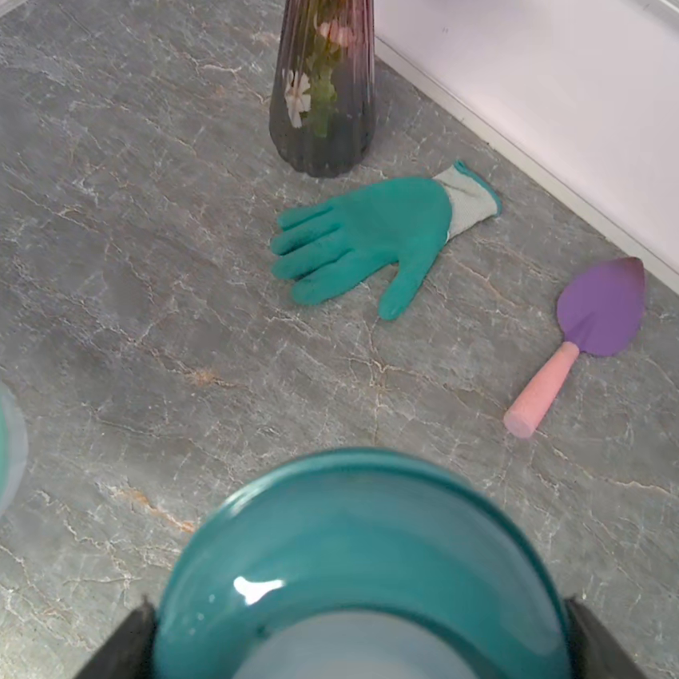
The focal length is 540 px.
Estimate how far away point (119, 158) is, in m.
0.509
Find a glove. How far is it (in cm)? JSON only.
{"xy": [391, 221], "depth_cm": 50.0}
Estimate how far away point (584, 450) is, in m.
0.464
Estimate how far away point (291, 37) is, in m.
0.415
